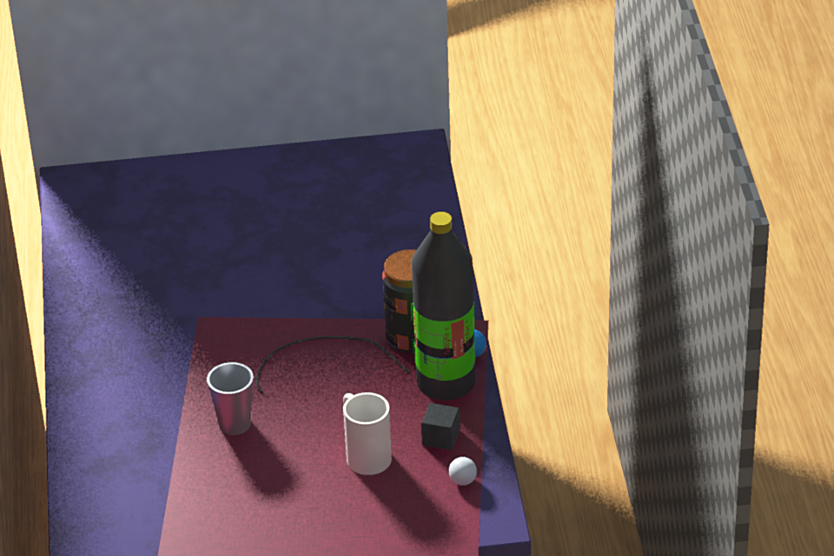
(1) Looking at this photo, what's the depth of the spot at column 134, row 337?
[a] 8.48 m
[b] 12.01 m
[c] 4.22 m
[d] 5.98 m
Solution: [c] 4.22 m
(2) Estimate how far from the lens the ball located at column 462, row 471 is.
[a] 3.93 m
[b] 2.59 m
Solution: [a] 3.93 m
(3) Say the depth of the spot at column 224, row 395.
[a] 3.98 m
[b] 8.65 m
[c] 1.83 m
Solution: [a] 3.98 m
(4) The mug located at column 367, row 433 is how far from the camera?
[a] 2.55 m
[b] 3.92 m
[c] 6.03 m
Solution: [b] 3.92 m
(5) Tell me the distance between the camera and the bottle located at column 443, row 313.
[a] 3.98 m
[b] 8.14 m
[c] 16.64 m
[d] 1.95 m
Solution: [a] 3.98 m
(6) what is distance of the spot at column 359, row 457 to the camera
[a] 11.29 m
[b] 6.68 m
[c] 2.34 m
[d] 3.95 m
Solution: [d] 3.95 m
